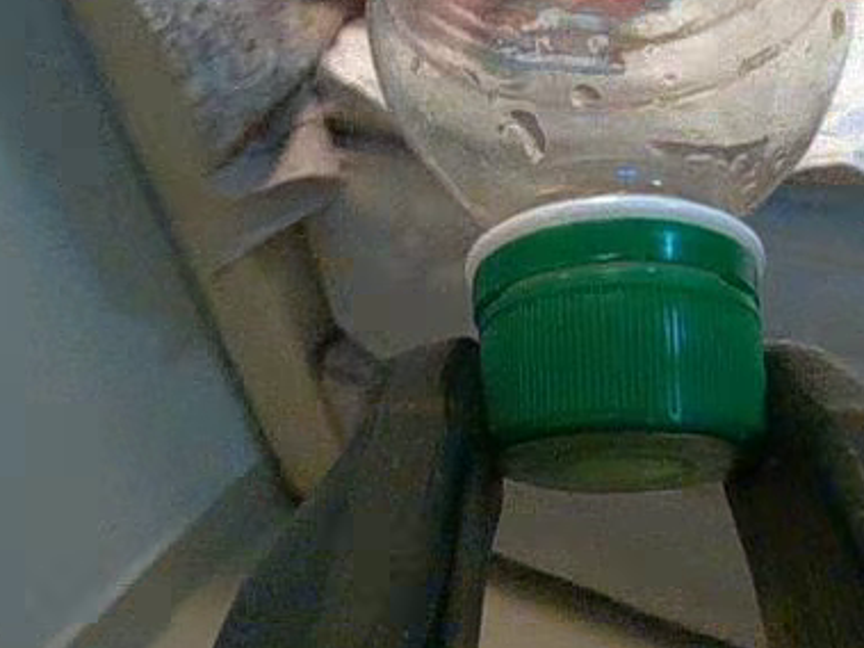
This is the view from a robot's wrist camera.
Would you mind estimating how wide the green cap is (inches)?
Approx. 1 inch.
Checking: how far is the green cap from my camera right now (inches)?
Approx. 3 inches.
